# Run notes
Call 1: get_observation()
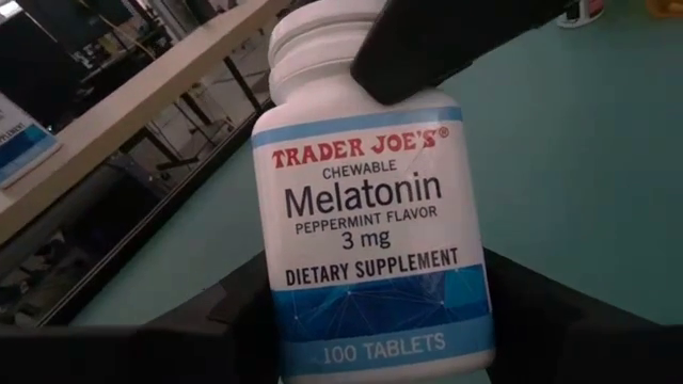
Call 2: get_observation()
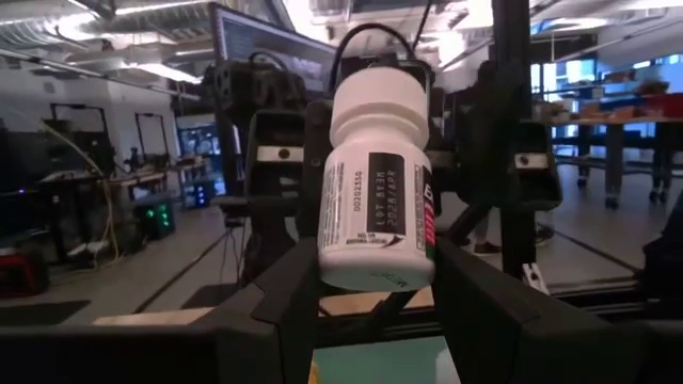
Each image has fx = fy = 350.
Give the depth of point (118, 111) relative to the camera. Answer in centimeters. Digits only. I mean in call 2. 476.4
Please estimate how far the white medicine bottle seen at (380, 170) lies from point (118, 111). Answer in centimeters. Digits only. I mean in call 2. 574.2
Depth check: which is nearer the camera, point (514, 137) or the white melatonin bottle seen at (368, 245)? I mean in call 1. white melatonin bottle seen at (368, 245)
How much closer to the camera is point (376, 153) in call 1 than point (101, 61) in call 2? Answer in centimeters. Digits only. 452.7
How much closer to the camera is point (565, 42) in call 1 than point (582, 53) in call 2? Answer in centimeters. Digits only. 415.7
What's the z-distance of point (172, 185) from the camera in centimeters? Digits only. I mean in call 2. 491.3
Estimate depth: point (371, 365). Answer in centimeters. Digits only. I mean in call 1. 6.7
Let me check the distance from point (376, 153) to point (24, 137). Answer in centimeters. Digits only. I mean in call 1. 23.1
